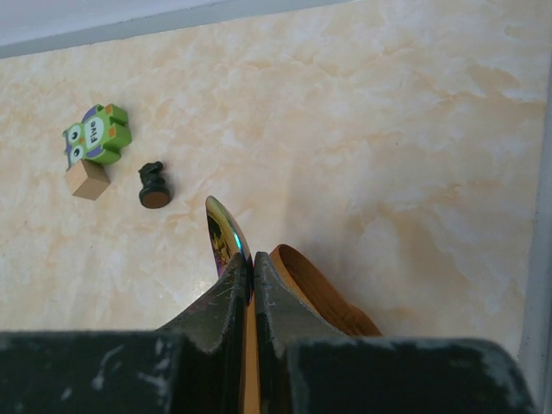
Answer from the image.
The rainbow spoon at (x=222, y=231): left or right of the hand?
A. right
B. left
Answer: B. left
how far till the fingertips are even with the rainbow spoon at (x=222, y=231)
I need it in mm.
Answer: 9 millimeters
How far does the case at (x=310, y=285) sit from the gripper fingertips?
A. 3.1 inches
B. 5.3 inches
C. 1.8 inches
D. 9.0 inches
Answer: A. 3.1 inches
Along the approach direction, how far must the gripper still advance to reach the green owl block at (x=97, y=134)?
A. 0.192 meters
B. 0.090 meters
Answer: A. 0.192 meters
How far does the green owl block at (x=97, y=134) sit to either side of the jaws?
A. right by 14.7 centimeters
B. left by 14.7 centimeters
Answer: B. left by 14.7 centimeters
